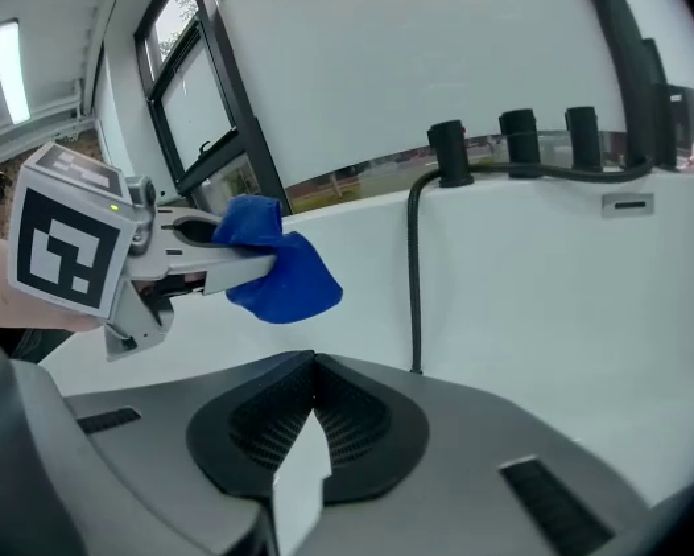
Could you estimate how far point (387,209) is from the camera in millimetres? Answer in a sentence.
Answer:
Seen from the camera, point (387,209) lies at a depth of 252 mm.
Could you estimate how far point (296,106) is from the camera in millimetres? Answer in a sentence.
Answer:
Seen from the camera, point (296,106) lies at a depth of 638 mm.
Could you estimate how far point (407,107) is from the camera in millimetres? Answer in a sentence.
Answer:
Seen from the camera, point (407,107) lies at a depth of 539 mm.
Could you estimate how far the cloth located at (276,268) is from the camera in millimetres? Answer in a sentence.
Answer:
Seen from the camera, the cloth located at (276,268) lies at a depth of 182 mm.
Could you estimate how far point (315,344) is from the camera in millimetres? Answer in a sentence.
Answer:
Seen from the camera, point (315,344) lies at a depth of 401 mm.
Could you estimate how far point (478,226) is from the camera in millimetres? Answer in a sentence.
Answer:
Seen from the camera, point (478,226) lies at a depth of 216 mm.
